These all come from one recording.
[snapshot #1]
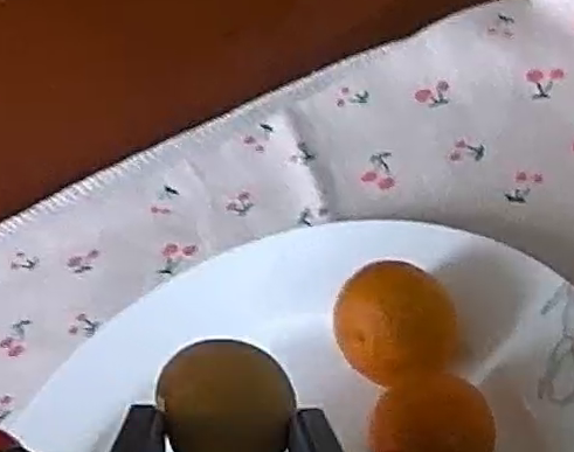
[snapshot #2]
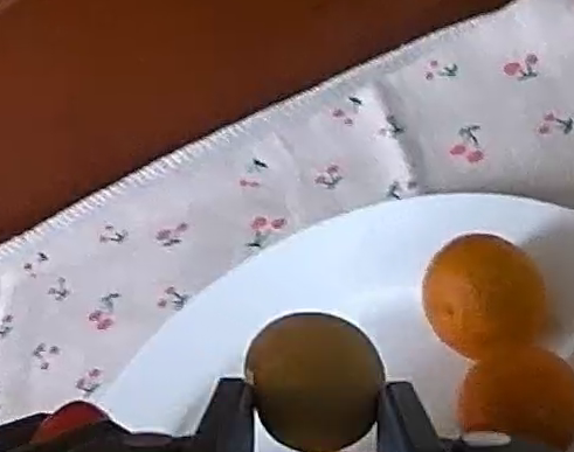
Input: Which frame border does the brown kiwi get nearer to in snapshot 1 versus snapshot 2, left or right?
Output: left
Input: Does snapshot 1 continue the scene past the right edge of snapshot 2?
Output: yes
